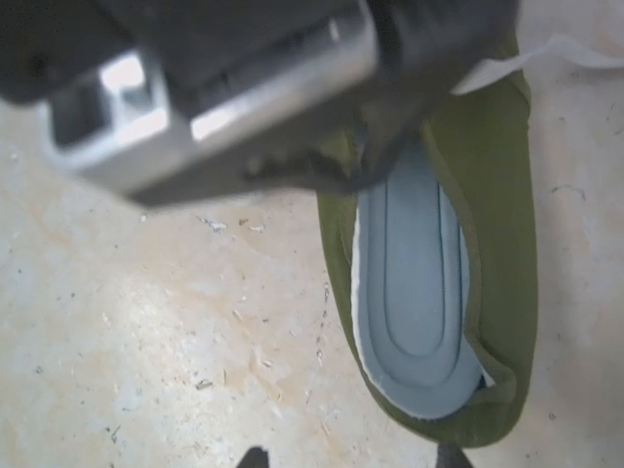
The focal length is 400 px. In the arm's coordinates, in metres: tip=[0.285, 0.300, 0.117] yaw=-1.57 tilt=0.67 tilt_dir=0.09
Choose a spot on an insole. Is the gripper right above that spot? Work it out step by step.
Insole: at (411, 257)
Where the gripper would land: (373, 377)
Gap right in the image ≈ 0.017 m
Gap up in the image ≈ 0.050 m
Image right, in the arm's axes = (cos(yaw), sin(yaw)) = (cos(-1.57), sin(-1.57)) = (0.001, -1.000)
Image up, in the arm's axes = (-sin(yaw), cos(yaw)) = (1.000, 0.001)
Move = gap right × image right + gap up × image up = 0.017 × (0.001, -1.000) + 0.050 × (1.000, 0.001) = (0.050, -0.017) m
Target = tip + move = (0.285, 0.300) + (0.050, -0.017) = (0.335, 0.283) m
Length of the move = √(0.050² + (-0.017)²) = 0.053 m
Lined up (within 0.02 m)? 0.053 ≥ 0.02, so no
